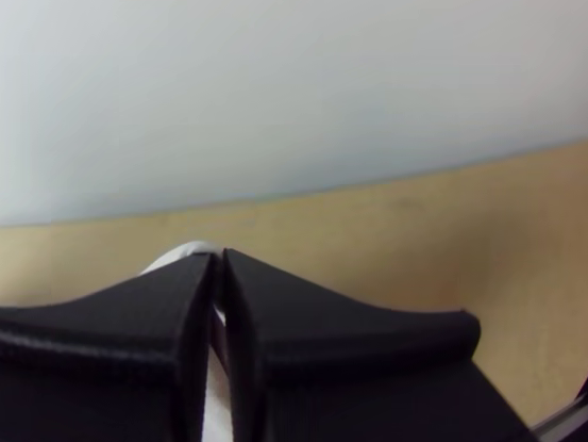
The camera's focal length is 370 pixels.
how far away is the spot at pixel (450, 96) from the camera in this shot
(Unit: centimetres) 35.8 centimetres.
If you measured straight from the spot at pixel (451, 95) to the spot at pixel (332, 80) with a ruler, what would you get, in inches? Best guess: 5.3 inches.
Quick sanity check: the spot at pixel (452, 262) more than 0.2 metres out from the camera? Yes.
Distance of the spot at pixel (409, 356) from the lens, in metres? Somewhere near 0.044 metres.
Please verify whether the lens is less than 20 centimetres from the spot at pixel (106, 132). No.
